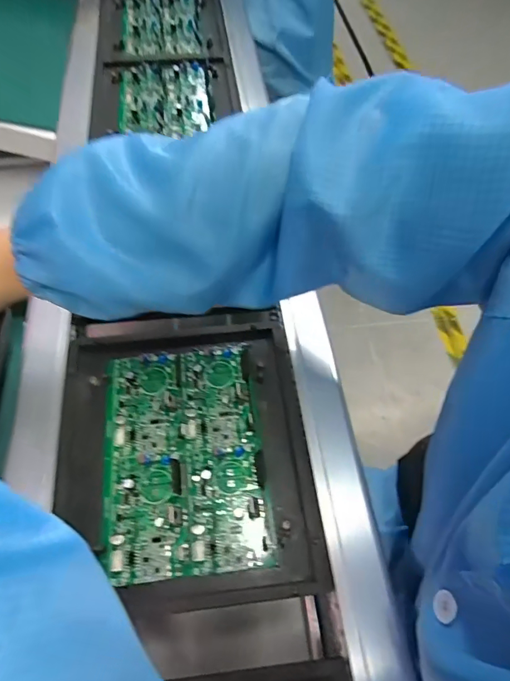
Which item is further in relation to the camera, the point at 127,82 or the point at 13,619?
the point at 127,82

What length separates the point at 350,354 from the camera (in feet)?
4.102

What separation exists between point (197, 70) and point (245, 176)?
0.585 metres

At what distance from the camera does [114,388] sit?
1.418ft

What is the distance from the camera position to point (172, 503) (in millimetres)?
380

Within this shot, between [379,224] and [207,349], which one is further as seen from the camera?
[207,349]

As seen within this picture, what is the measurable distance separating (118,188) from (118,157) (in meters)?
0.026

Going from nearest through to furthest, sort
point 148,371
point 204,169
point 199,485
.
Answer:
1. point 204,169
2. point 199,485
3. point 148,371

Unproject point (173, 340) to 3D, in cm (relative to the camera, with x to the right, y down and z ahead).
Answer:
(-9.0, 0.1, 46.3)

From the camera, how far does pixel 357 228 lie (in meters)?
0.283

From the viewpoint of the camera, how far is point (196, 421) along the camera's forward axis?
0.420 meters

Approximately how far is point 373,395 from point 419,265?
1034mm

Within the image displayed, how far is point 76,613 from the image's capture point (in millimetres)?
177

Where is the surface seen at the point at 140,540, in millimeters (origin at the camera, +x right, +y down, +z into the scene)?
(-102, 176, 361)

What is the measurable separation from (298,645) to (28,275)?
1.347 feet

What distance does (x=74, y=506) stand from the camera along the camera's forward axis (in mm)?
368

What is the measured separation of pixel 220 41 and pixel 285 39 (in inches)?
15.97

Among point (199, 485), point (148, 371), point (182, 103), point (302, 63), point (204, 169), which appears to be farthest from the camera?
point (302, 63)

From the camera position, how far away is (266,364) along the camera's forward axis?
0.448 m

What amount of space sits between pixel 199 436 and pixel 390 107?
30.9 centimetres

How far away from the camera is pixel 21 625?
0.149 m

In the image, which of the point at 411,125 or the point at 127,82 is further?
the point at 127,82

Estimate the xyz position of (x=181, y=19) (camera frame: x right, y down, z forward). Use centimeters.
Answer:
(-14.1, -60.3, 83.0)
